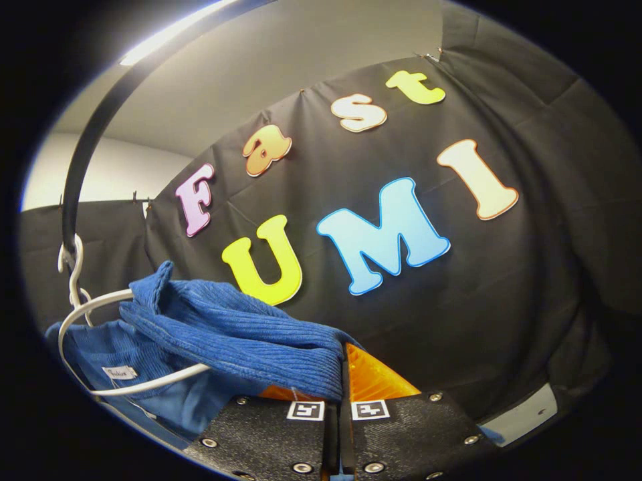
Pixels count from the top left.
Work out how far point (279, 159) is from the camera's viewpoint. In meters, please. 0.759
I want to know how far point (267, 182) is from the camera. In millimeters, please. 767
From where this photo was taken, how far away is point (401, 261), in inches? 23.3
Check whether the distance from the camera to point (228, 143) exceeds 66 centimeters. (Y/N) Y.
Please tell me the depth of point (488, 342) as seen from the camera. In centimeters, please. 45.0
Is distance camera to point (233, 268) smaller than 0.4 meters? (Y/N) N.
